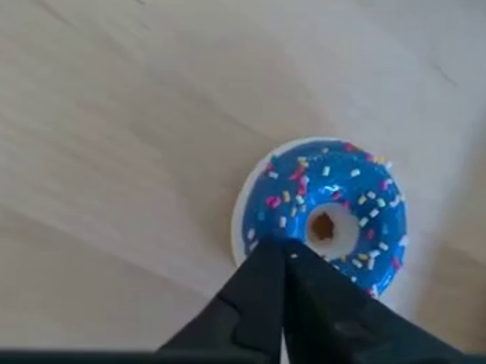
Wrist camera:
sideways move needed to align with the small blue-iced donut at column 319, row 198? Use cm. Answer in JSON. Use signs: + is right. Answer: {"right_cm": 0.9}
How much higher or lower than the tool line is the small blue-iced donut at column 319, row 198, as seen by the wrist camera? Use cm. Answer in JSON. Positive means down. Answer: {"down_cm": -1.4}
